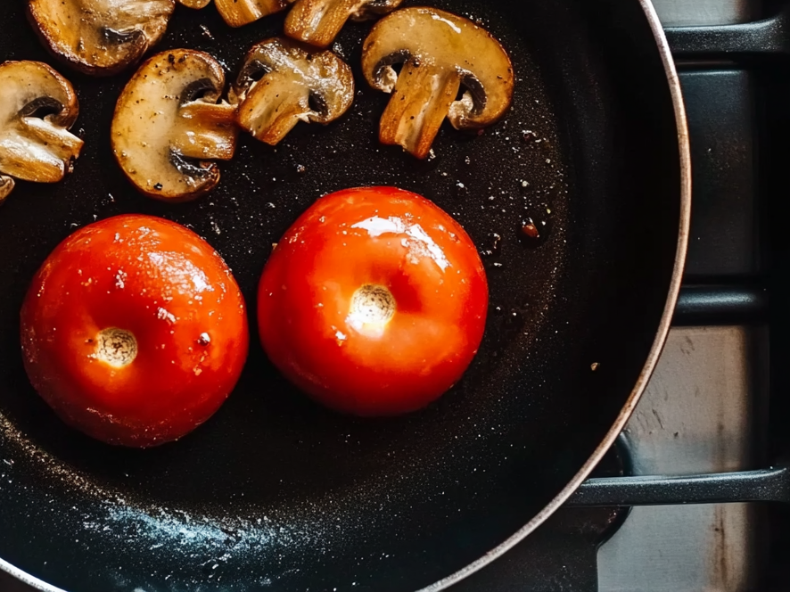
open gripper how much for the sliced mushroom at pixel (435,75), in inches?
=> ~1.8 inches
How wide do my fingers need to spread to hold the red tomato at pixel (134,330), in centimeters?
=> ~6.7 centimeters
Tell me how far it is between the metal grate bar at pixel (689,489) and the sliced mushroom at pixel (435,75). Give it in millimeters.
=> ~146 millimeters
